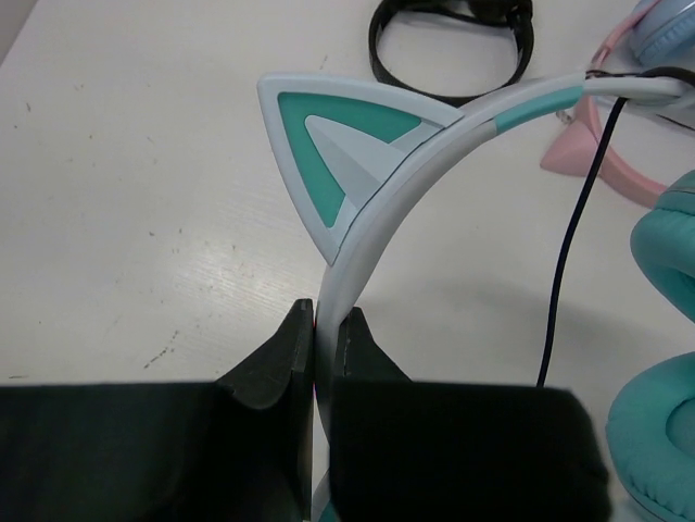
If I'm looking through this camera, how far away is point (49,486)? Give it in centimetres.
3.0 cm
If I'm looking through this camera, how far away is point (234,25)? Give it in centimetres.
41.9 cm
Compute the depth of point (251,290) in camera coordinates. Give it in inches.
14.4 in
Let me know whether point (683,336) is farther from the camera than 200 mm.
yes
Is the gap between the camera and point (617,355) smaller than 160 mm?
no
